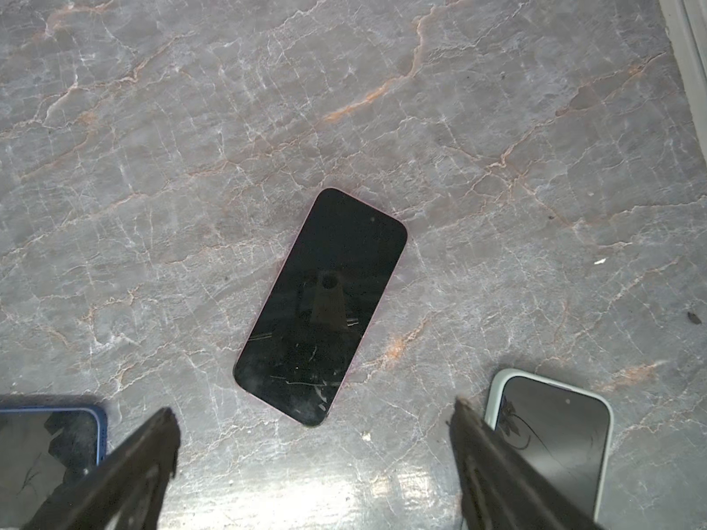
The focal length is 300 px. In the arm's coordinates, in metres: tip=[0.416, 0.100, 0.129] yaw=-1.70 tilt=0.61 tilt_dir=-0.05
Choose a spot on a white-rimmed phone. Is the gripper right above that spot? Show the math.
White-rimmed phone: pixel (556, 431)
Where the gripper would land: (319, 357)
Error right in the picture ≈ 0.153 m
Error up in the picture ≈ -0.045 m
Picture right, in the arm's axes = (cos(yaw), sin(yaw)) = (cos(-1.70), sin(-1.70)) = (-0.129, -0.992)
Picture up, in the arm's axes = (-sin(yaw), cos(yaw)) = (0.992, -0.129)
Move = error right × picture right + error up × picture up = 0.153 × (-0.129, -0.992) + (-0.045) × (0.992, -0.129) = (-0.064, -0.146) m
Target = tip + move = (0.416, 0.100) + (-0.064, -0.146) = (0.352, -0.046) m
Length of the move = √((-0.064)² + (-0.146)²) = 0.159 m
Lined up (within 0.02 m)? 0.159 ≥ 0.02, so no
